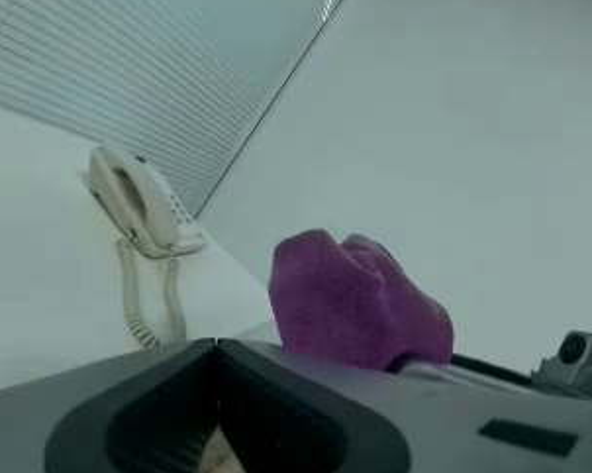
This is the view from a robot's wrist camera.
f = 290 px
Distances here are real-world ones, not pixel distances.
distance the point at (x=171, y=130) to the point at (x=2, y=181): 62 centimetres.
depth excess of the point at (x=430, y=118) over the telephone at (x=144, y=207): 65 centimetres.
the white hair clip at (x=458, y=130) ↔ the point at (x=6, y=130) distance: Not found.
